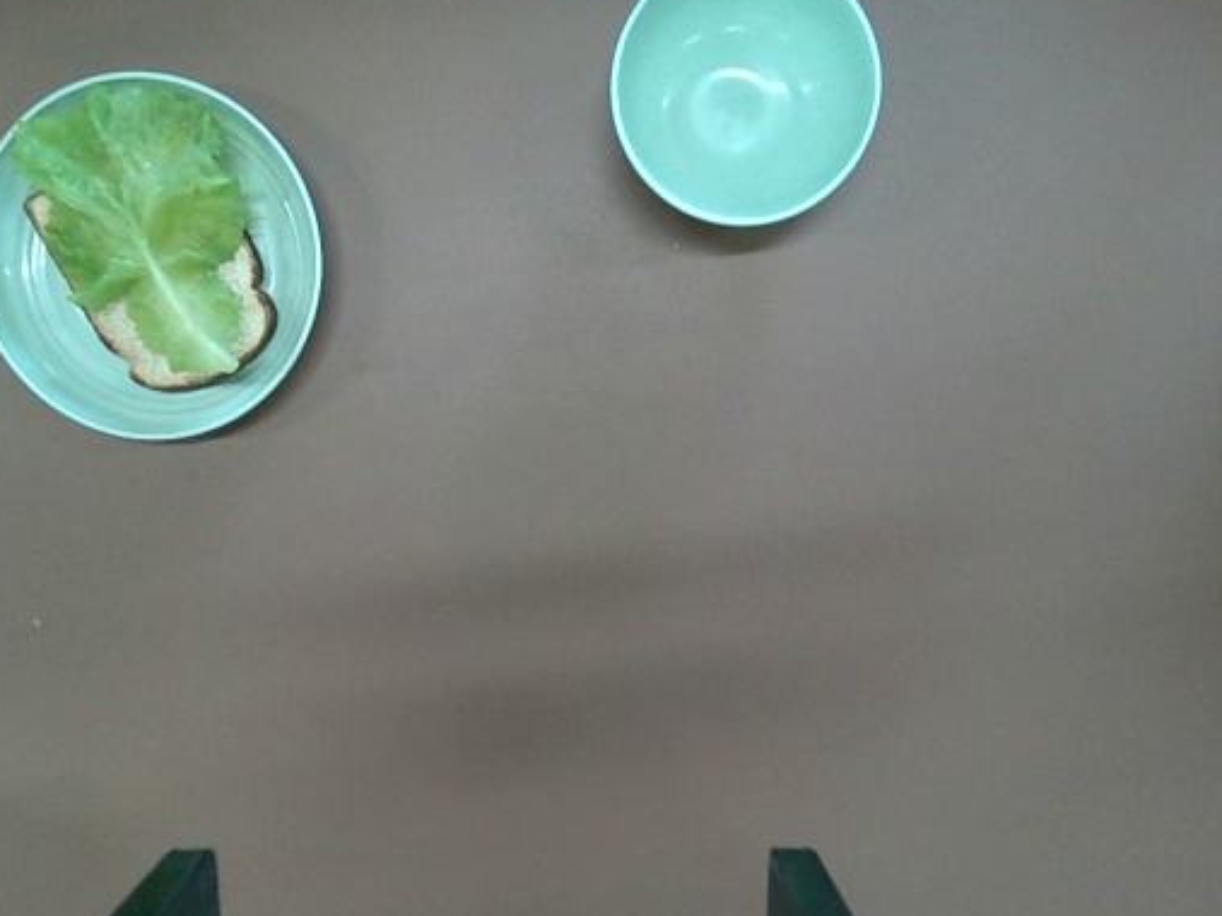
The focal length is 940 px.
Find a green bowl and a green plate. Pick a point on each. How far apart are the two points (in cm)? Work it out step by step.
Green bowl: at (748, 78), depth ≈ 50.1 cm
Green plate: at (51, 348), depth ≈ 53.5 cm
Difference across the image ≈ 41.9 cm
Depth difference = 53.5 - 50.1 = 3.4 cm
Total distance = √(difference across the image² + depth difference²) = √(41.9² + 3.4²) = 42.0 cm
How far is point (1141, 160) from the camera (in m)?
0.509
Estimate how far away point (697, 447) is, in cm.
54.2
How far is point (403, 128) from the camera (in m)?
0.524
